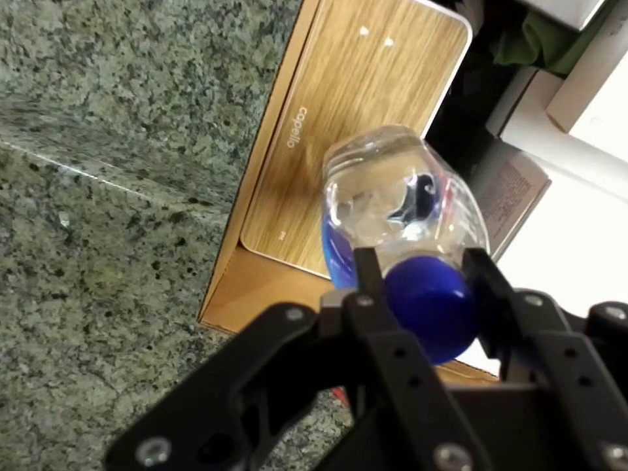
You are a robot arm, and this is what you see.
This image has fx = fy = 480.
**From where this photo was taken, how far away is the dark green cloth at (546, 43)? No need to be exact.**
0.30 meters

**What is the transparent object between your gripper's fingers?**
A clear plastic bottle

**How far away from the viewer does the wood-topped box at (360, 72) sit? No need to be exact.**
0.30 meters

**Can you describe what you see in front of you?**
My black gripper is around a clear plastic bottle with a round blue cap, seen from above. Below it is an open box holding a wood-grain device, with white boxes and some green cloth to the right. Speckled grey-green stone fills the left side.

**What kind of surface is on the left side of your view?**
Speckled granite-like stone

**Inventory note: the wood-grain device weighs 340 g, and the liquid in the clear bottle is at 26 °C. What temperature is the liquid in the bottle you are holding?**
The liquid in the bottle is at 26 °C.

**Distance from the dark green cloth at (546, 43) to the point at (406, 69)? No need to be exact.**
0.09 meters

